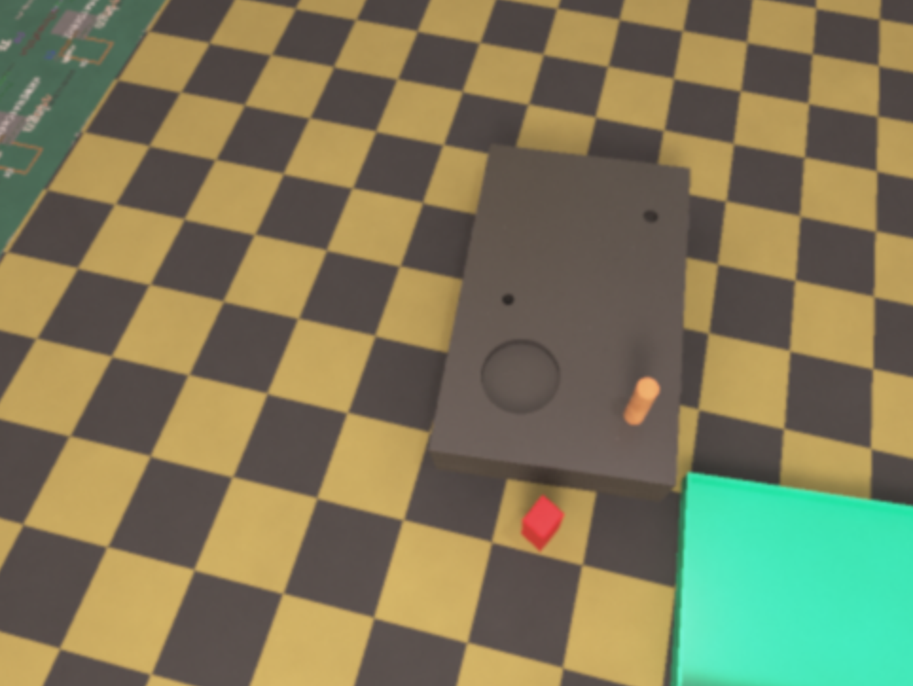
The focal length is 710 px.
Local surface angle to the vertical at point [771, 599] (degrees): 90
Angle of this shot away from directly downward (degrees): 22
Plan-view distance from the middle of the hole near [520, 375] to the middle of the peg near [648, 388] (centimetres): 6.1
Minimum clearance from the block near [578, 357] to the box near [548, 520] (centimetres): 1.5
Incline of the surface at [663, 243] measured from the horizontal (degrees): 0
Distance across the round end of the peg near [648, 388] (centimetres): 1.0
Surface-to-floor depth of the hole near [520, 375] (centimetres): 0.8
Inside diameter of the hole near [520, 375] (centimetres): 4.1
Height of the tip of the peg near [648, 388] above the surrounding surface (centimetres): 4.3
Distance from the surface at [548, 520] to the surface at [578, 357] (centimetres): 8.6
